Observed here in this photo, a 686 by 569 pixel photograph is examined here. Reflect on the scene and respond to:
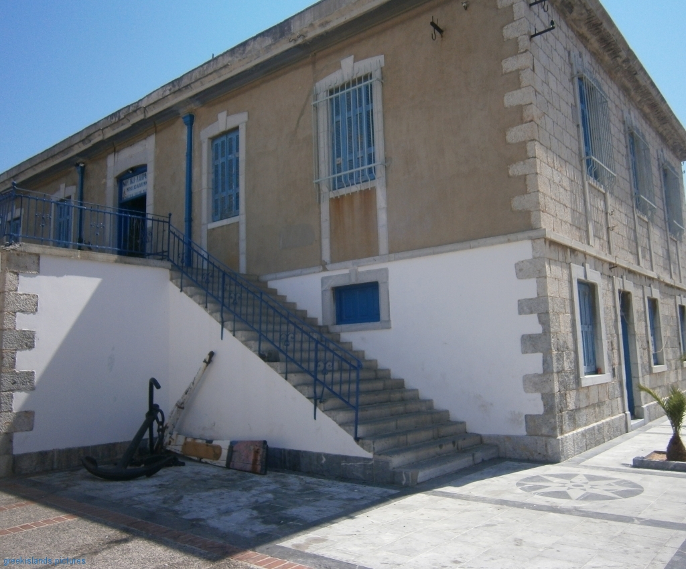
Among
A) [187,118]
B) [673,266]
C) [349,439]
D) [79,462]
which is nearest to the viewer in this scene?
[349,439]

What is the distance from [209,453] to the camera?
24.3 feet

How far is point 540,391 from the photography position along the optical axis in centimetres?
711

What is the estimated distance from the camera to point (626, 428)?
9.23m

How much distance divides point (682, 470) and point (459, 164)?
179 inches

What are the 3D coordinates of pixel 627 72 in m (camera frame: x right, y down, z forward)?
(5.50, -4.11, 11.43)

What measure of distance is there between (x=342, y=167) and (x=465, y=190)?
2295mm

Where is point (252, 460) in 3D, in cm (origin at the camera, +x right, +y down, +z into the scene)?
(-106, 206, 693)

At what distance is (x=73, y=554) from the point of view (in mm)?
4199

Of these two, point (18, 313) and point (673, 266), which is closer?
point (18, 313)

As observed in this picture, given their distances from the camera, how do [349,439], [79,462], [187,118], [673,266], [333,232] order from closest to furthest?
1. [349,439]
2. [79,462]
3. [333,232]
4. [187,118]
5. [673,266]

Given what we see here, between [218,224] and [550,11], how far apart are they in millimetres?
6547

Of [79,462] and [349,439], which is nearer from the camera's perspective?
[349,439]

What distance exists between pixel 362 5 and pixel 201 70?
376 cm

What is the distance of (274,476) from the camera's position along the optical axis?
6.73 meters

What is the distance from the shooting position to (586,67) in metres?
9.90

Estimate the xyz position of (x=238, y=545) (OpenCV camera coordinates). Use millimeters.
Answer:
(-761, 1910, 4320)

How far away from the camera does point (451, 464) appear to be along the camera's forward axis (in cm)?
655

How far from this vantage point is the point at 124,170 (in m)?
12.9

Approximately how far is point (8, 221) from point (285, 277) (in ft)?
13.5

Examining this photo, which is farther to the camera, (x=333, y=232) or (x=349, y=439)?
(x=333, y=232)

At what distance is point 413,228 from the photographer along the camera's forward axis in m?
8.45

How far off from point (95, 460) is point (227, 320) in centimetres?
241
